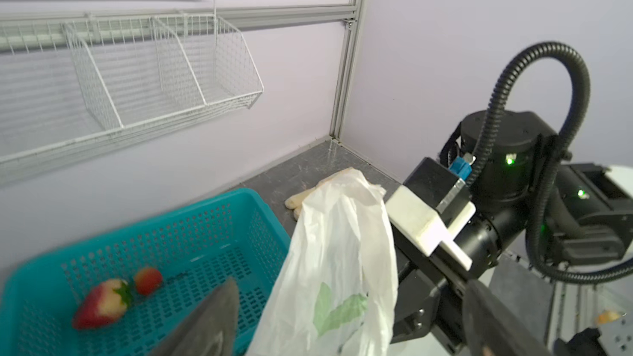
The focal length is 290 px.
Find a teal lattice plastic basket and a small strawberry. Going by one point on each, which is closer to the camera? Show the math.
Teal lattice plastic basket: pixel (223, 237), depth ≈ 58.9 cm
Small strawberry: pixel (108, 299), depth ≈ 43.6 cm
Comparison: 43.6 < 58.9
Answer: small strawberry
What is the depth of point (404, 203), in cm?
17.9
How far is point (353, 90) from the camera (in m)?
0.966
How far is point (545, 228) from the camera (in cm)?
24.0
